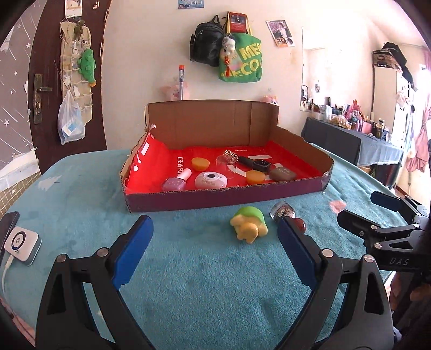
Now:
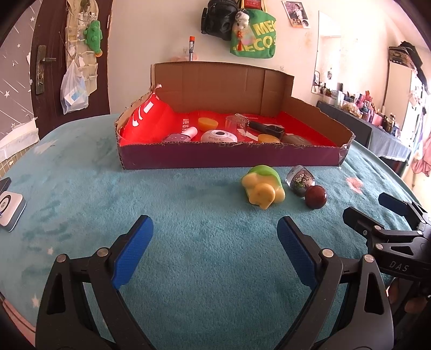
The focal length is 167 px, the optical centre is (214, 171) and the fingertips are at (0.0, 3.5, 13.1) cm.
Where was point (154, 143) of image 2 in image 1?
[155, 193]
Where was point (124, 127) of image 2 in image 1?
[128, 177]
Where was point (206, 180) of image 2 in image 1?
[202, 221]
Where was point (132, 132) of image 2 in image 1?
[134, 178]
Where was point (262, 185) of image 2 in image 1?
[247, 225]
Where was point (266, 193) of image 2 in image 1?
[251, 232]
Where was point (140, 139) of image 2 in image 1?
[141, 185]
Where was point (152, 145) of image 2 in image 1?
[154, 194]
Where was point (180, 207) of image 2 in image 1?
[181, 245]
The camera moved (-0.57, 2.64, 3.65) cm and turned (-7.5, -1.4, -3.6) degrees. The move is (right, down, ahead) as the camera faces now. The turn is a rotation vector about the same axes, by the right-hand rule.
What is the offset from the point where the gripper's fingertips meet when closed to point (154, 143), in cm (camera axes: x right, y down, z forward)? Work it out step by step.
Same point in image 1: (155, 193)
Lens distortion: too large to triangulate
Depth by eye ≈ 17.0 cm
Right of the camera ≈ -6.5 cm
Down from the camera ≈ -3.0 cm
From the fingertips = (right, down, depth) - fingertips = (-6.5, -3.0, 17.0) - (0.0, 3.5, 13.1) = (-6.5, -6.5, 3.9) cm
Would the fingertips close on that exact spot? no
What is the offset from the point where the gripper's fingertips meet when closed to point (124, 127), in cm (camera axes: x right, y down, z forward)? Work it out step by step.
Same point in image 1: (128, 177)
Lens distortion: too large to triangulate
Depth by eye ≈ 18.1 cm
Right of the camera ≈ -11.2 cm
Down from the camera ≈ -5.6 cm
From the fingertips = (right, down, depth) - fingertips = (-11.2, -5.6, 18.1) - (0.0, 3.5, 13.1) = (-11.2, -9.1, 5.0) cm
Would the fingertips close on that exact spot? no
